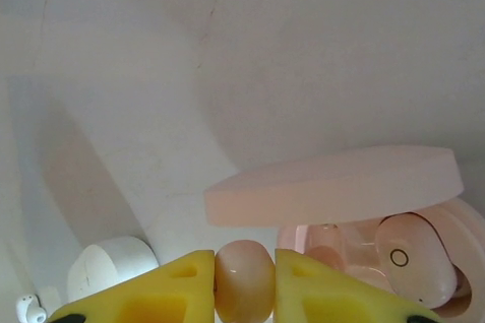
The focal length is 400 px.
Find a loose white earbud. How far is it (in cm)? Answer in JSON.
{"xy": [29, 308], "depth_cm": 28.9}
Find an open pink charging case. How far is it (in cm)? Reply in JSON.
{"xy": [473, 278], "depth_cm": 8.4}
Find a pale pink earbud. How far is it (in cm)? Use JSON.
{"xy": [244, 291], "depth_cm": 8.2}
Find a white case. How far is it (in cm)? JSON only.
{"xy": [112, 264], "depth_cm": 17.4}
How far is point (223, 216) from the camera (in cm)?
8.6
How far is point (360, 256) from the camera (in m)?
0.102
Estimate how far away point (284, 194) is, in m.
0.076
